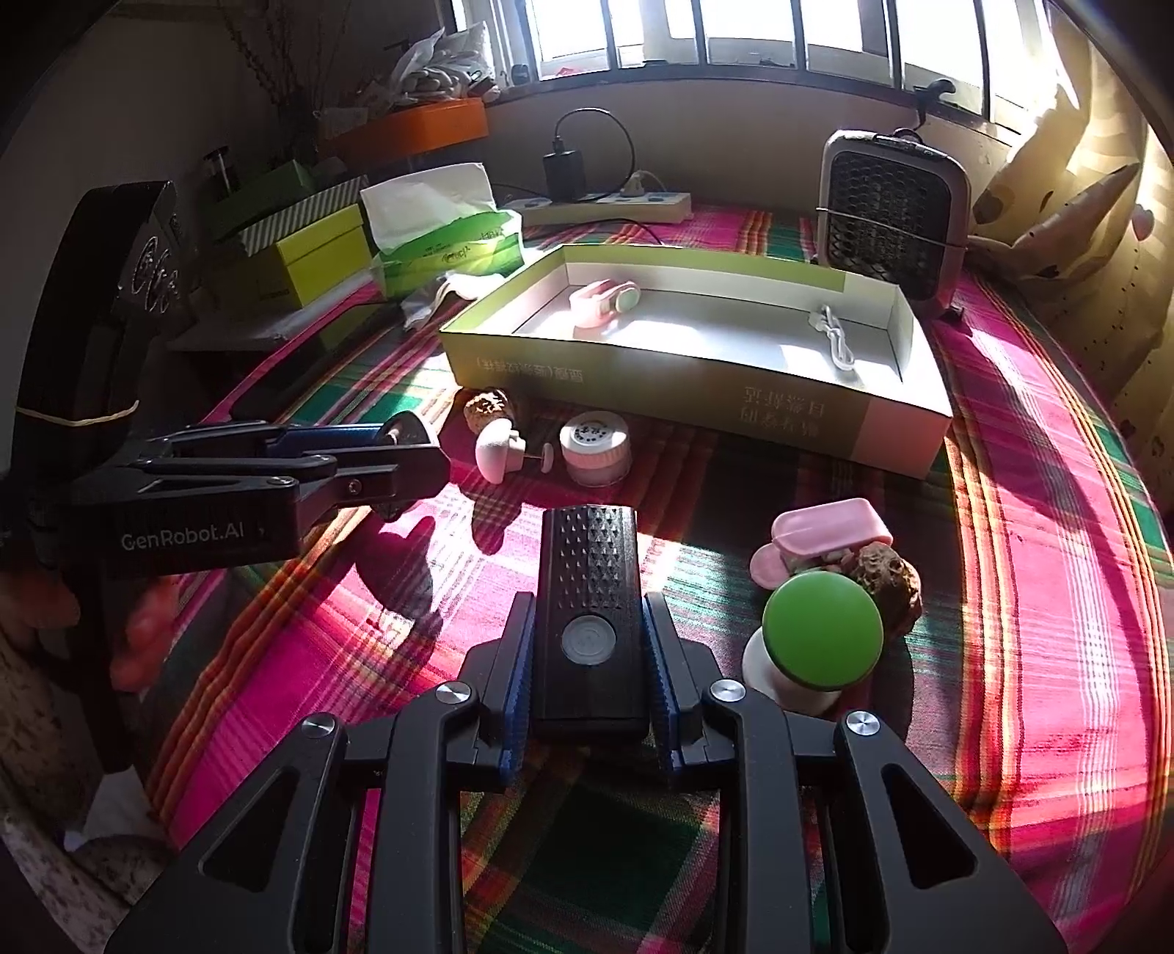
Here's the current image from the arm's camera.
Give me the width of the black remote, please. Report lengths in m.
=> 0.026 metres
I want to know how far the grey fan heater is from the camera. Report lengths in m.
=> 0.205 metres
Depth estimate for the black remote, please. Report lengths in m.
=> 0.103 metres
